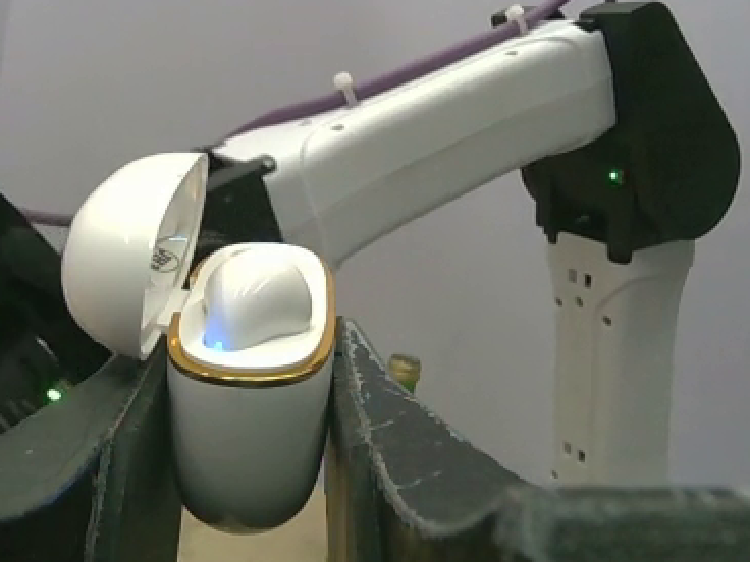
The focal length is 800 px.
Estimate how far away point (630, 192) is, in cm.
37.2
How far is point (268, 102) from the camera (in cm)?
87.1
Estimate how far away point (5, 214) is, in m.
0.260
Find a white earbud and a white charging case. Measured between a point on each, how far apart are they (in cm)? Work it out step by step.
White earbud: at (257, 292), depth: about 10.5 cm
White charging case: at (249, 410), depth: about 10.0 cm
Offset in the image plane: about 1.4 cm
Depth offset = 10.5 - 10.0 = 0.5 cm
Straight-line distance = sqrt(offset in the image plane^2 + depth offset^2) = sqrt(1.4^2 + 0.5^2) = 1.5 cm
